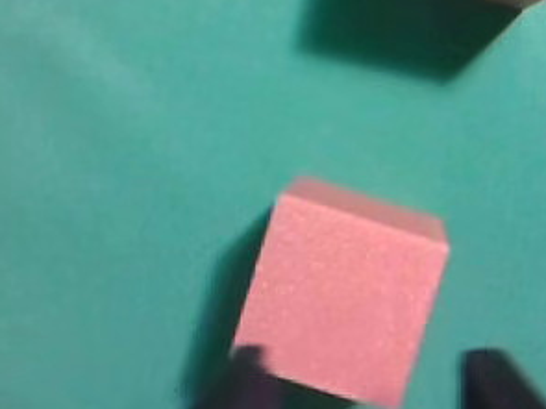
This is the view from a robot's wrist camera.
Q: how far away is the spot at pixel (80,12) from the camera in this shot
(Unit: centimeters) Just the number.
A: 18
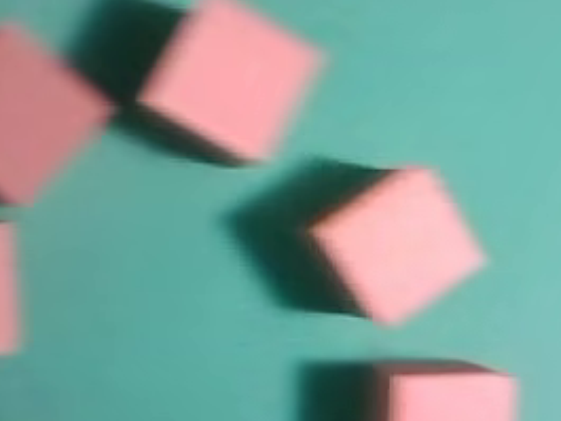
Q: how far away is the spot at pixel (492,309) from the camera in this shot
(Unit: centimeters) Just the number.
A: 30
